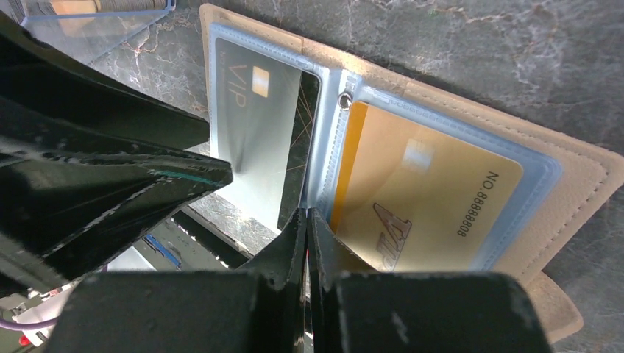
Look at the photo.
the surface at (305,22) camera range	0.117 metres
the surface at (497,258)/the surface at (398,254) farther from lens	the surface at (398,254)
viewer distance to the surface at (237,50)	0.135 metres
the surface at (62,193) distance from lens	0.111 metres
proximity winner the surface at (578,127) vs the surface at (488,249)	the surface at (578,127)
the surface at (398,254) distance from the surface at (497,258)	0.034 metres
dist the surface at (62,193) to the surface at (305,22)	0.107 metres
